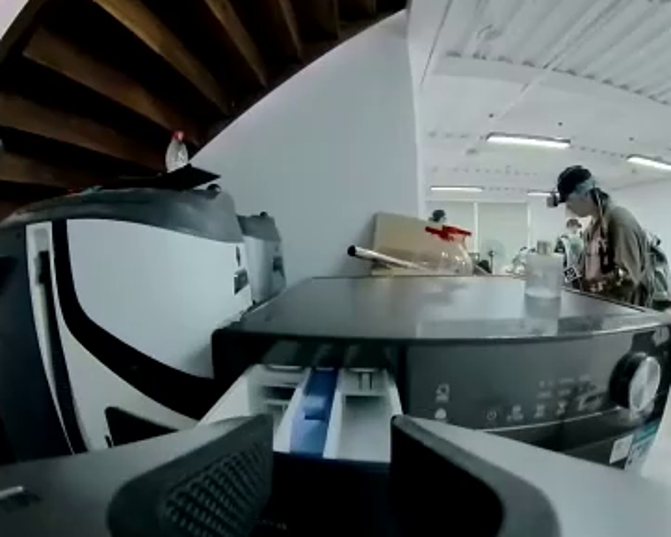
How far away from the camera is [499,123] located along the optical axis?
315.5 cm

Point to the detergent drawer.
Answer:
[328, 398]

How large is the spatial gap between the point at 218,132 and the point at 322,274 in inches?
43.11

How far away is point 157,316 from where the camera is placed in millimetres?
435

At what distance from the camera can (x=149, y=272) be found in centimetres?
43.1

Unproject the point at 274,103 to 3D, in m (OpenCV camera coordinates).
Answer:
(-0.368, -1.017, 1.574)

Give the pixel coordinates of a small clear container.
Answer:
(541,272)

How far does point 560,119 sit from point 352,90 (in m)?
3.004

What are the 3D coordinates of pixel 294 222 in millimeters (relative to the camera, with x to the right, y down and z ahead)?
(-247, -283, 1682)

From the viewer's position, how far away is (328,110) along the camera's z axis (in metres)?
1.590

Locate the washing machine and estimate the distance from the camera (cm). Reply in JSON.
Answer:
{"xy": [513, 357], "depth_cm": 22.5}

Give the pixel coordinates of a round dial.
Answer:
(638,383)

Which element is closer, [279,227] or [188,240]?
[188,240]

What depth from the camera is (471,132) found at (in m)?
3.562

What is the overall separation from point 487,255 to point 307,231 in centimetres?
626.4

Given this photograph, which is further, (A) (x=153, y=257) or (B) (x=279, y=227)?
(B) (x=279, y=227)

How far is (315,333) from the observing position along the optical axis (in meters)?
0.257

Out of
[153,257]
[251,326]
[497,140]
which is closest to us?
[251,326]

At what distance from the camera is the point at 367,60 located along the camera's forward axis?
1547 mm

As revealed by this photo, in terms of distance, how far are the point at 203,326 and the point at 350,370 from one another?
0.361m

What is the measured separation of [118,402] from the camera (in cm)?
39.8
